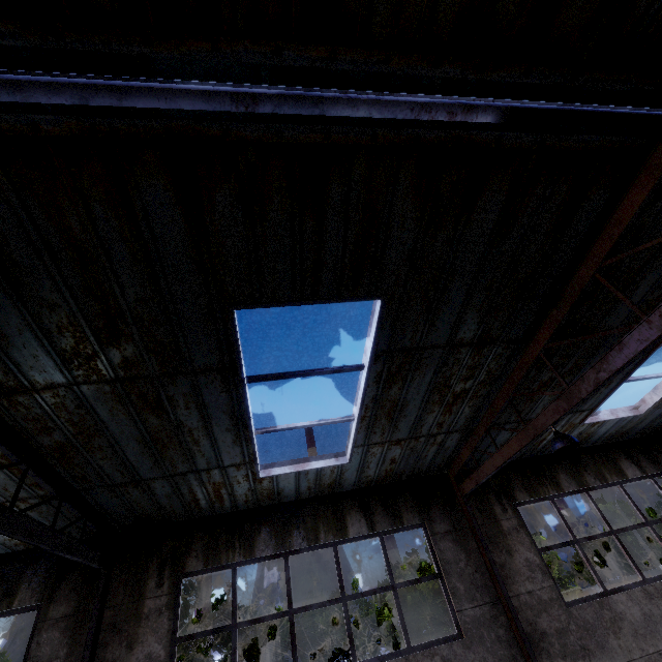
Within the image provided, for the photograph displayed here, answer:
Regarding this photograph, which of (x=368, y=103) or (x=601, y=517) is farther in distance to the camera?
(x=601, y=517)

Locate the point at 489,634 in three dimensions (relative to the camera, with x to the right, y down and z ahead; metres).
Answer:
(3.19, 6.11, 6.66)

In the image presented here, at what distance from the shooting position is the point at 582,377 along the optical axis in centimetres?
478

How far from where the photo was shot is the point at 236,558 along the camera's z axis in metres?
7.14

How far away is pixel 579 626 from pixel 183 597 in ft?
74.8

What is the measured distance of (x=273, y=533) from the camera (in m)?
7.52

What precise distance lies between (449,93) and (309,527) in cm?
829

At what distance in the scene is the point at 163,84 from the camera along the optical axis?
2.47 meters

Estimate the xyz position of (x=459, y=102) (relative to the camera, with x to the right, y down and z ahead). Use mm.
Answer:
(1127, -1996, 2896)

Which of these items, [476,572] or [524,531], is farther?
[524,531]

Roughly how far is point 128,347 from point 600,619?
10477 mm

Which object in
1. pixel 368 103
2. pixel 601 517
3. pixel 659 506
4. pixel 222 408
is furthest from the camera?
pixel 659 506

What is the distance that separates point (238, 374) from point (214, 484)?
3.34 metres

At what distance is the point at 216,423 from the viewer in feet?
17.7

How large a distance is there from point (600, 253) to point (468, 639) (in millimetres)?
7533

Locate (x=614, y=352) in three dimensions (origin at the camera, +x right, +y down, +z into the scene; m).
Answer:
(3.70, 0.28, 4.31)

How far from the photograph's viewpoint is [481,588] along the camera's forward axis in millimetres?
7168

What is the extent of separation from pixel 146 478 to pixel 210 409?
7.62 feet

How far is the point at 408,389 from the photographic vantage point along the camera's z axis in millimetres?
5859

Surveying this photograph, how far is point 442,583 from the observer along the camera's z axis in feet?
23.6

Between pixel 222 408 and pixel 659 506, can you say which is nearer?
pixel 222 408

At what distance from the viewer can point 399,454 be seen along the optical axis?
24.7ft

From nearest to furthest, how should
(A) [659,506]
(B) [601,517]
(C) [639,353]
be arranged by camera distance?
(C) [639,353], (B) [601,517], (A) [659,506]
